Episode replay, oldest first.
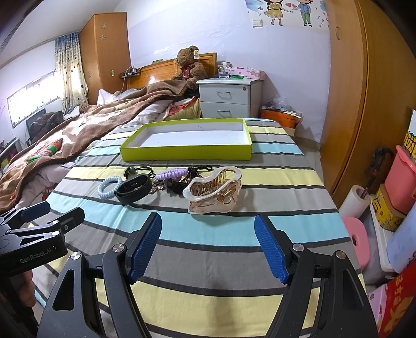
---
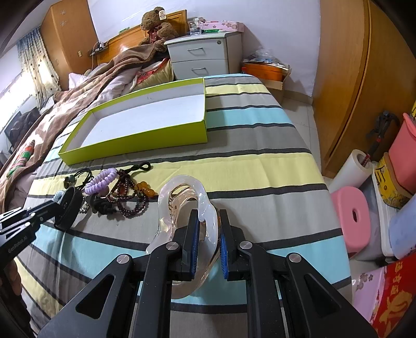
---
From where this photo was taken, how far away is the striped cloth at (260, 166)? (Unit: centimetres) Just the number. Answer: 16.4
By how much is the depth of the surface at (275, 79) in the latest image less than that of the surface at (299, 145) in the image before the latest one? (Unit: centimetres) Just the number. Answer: 43.1
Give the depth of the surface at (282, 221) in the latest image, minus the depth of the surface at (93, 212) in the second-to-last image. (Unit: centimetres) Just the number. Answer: -8.4
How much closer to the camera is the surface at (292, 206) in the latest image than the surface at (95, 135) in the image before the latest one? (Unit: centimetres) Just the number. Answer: 51.3
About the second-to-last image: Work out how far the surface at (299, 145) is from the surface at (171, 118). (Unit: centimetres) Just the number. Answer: 117.4
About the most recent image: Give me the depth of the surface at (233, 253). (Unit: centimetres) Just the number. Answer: 7.2
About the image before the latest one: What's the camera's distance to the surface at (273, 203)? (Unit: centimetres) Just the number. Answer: 20.7
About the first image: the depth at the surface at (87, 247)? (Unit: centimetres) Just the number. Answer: 15.6
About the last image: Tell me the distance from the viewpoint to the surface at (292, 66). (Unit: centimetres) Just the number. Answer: 92.3
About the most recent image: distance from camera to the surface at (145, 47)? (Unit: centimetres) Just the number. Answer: 84.4
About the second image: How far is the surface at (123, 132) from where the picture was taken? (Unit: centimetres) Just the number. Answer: 23.9
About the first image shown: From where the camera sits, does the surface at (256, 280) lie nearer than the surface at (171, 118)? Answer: yep
